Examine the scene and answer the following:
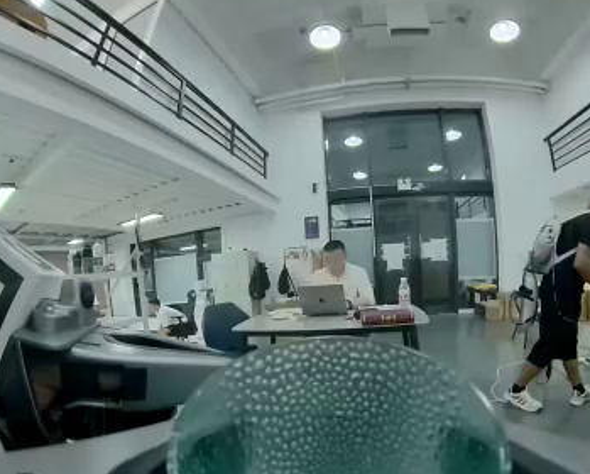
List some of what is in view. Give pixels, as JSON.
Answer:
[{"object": "cup", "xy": [338, 461]}]

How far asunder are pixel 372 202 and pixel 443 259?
1.92 meters

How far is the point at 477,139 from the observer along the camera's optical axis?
4808mm

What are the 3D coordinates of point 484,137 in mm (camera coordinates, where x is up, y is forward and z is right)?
(2411, 4702, 4010)

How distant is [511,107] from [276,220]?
575.7 cm

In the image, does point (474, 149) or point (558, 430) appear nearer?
point (558, 430)

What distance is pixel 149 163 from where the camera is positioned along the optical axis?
2.95 meters

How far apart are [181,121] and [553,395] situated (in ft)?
14.98

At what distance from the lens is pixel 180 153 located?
3.08 metres

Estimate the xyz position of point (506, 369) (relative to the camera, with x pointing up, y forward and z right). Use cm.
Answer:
(-117.5, 166.0, 198.0)

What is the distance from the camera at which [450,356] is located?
7.552ft

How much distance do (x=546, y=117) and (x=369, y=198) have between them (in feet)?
14.69

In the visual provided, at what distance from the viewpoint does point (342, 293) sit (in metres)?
1.56

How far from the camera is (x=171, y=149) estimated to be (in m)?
2.94

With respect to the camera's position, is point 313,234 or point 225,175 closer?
point 225,175

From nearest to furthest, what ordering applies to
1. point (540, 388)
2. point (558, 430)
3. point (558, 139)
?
point (558, 430), point (540, 388), point (558, 139)

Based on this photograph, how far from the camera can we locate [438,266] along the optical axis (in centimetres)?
468.1

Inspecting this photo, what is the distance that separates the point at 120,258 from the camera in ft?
17.43
